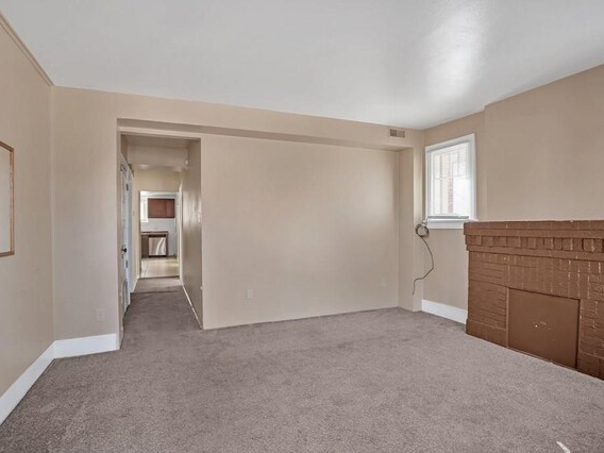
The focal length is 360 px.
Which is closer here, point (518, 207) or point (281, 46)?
point (281, 46)

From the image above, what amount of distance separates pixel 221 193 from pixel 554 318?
3684 millimetres

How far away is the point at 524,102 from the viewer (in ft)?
12.0

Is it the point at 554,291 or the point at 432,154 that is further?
the point at 432,154

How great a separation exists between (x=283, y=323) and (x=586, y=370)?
3059mm

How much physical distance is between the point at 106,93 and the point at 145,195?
29.9 feet

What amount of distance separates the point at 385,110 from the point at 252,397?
335 cm

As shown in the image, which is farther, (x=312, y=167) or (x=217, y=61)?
(x=312, y=167)

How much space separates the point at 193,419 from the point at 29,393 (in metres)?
1.35

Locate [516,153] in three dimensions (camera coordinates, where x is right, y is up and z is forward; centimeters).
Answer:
(225, 77, 374)

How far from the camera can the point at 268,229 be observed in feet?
15.3

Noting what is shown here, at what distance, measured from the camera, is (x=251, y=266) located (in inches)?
179

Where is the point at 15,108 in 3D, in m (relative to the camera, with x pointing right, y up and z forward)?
(-2.04, 0.84, 2.62)

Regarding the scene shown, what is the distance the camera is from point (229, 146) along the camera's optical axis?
443 cm

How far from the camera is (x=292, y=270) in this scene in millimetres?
4778

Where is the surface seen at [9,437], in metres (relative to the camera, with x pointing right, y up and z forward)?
(-1.70, -1.23, 2.14)

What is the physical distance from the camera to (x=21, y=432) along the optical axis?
86.6 inches

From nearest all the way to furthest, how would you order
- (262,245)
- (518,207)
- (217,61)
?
(217,61), (518,207), (262,245)

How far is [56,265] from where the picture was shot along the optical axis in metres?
3.47

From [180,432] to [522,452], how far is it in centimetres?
195

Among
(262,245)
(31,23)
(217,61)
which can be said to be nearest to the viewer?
(31,23)

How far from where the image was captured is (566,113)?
10.8 feet

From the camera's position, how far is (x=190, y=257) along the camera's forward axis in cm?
575
